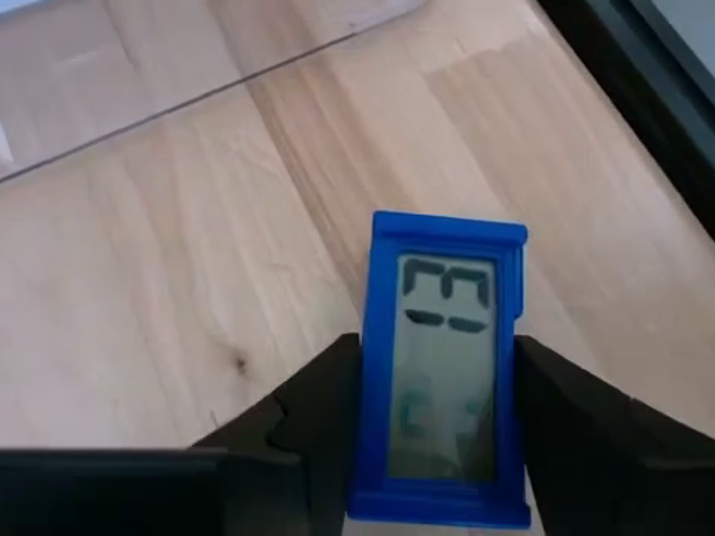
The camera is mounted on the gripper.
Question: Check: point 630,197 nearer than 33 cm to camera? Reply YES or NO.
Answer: YES

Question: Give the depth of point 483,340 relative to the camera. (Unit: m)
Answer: ~0.098 m

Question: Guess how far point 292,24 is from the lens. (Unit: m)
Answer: ~0.146 m

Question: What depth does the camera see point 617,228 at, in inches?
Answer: ~5.1 in

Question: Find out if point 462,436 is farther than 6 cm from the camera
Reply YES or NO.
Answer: YES

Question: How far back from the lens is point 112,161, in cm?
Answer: ~13.4 cm

